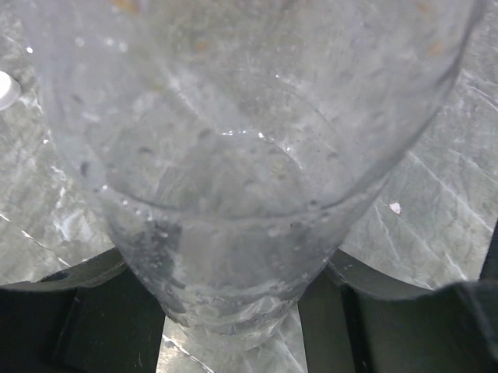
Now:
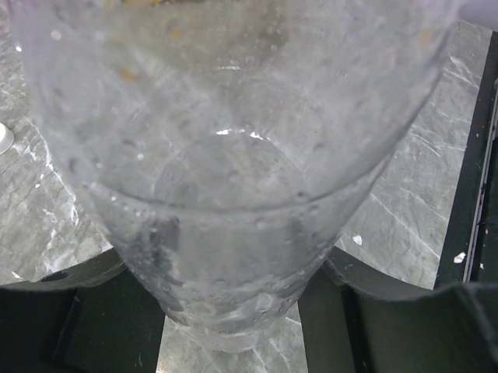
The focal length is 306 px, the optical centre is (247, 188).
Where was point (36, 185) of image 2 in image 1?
[45, 140]
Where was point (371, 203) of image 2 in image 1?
[413, 167]
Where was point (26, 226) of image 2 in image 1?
[35, 184]
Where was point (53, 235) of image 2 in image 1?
[62, 193]
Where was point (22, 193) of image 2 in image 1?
[31, 148]
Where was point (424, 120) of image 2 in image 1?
[484, 68]
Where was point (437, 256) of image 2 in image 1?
[490, 230]
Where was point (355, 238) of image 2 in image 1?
[392, 206]
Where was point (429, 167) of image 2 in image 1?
[487, 125]
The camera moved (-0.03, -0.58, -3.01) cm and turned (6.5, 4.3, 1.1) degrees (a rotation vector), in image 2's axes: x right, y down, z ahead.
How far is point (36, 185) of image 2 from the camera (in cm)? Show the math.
Same point in image 1: (45, 140)
Lens distortion: small
Without the rotation = (45, 140) rotated by (-6.5, -4.3, -1.1) degrees = (12, 178)
Disparity in x = 12 - 36 = -24 px
Pixels from centre = 12 - 247 = -235 px
Depth = (focal length × move right - pixels from centre × move ahead) / disparity = (306 × (-0.03) - (-235) × (-3.01)) / (-24) = (-9.18 - 707.35) / (-24) = -716.53 / (-24) = 29.9 cm
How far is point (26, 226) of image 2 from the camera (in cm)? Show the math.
Same point in image 1: (35, 184)
Lens distortion: small
Without the rotation = (35, 184) rotated by (-6.5, -4.3, -1.1) degrees = (-2, 224)
Disparity in x = -2 - 26 = -28 px
Pixels from centre = -2 - 247 = -249 px
Depth = (focal length × move right - pixels from centre × move ahead) / disparity = (306 × (-0.03) - (-249) × (-3.01)) / (-28) = (-9.18 - 749.49) / (-28) = -758.67 / (-28) = 27.1 cm
